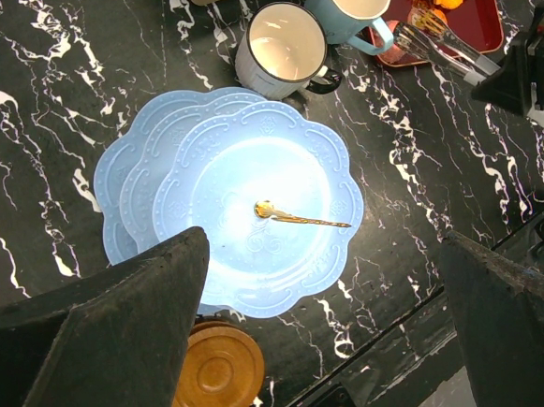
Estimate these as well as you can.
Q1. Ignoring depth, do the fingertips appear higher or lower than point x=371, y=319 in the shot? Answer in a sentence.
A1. In the shot, the fingertips appear higher than point x=371, y=319.

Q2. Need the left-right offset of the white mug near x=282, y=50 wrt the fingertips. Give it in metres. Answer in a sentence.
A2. I need to move sideways to line up with the white mug near x=282, y=50, and the move is 0.047 m left.

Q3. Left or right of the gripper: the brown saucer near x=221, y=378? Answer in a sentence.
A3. Horizontally, the brown saucer near x=221, y=378 is offset from the gripper to the left.

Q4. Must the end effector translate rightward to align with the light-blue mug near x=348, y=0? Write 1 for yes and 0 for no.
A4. 1

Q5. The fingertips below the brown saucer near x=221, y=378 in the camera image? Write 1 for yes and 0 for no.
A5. 0.

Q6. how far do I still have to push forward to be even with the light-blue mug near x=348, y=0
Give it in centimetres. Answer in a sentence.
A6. The forward distance from the fingertips along the gripper's pointing direction to the light-blue mug near x=348, y=0 is 36.0 cm.

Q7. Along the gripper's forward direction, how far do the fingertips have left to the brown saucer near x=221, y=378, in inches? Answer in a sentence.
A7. In the pointing direction, the distance still to close between the jaws and the brown saucer near x=221, y=378 is 1.6 in.

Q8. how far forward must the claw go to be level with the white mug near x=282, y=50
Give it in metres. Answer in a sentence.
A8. In the gripper's forward direction, the gap from the tips to the white mug near x=282, y=50 measures 0.303 m.

